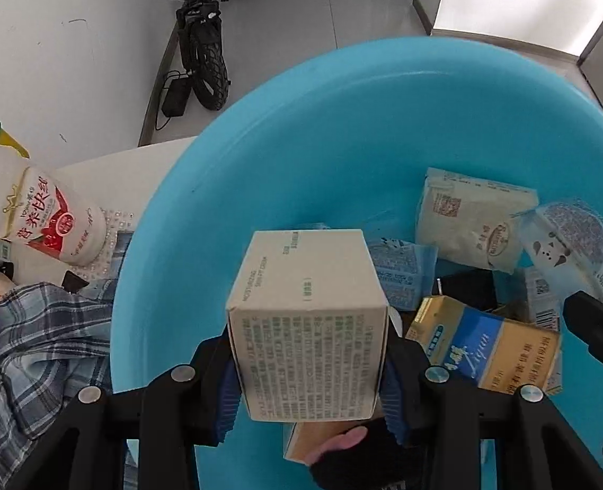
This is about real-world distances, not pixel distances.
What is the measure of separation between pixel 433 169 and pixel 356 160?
0.053 metres

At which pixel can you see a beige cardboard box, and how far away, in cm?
[304,326], 8.1 cm

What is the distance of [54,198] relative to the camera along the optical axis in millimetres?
203

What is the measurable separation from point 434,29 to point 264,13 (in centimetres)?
84.6

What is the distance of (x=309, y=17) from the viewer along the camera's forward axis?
4.301ft

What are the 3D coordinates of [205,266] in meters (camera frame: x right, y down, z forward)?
(-0.042, 0.010, 0.140)

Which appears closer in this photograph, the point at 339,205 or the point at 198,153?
the point at 198,153

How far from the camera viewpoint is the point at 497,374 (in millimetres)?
132

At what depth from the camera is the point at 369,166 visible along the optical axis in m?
0.167

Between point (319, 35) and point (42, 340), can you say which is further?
point (319, 35)

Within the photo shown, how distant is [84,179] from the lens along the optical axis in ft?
0.985

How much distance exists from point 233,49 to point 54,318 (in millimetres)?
1455

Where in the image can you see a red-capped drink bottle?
(12, 204)

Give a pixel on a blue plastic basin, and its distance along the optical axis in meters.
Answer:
(363, 124), 0.139 meters

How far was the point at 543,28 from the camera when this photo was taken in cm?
100.4

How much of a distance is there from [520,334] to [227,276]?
0.151m

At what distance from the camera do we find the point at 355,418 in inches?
3.90

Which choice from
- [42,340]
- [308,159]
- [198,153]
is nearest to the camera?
[198,153]

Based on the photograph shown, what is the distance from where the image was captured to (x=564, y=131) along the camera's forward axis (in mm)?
117

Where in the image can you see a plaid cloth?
(19, 347)

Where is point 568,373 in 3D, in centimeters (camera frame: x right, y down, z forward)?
(18.8, 9.5, 16.0)
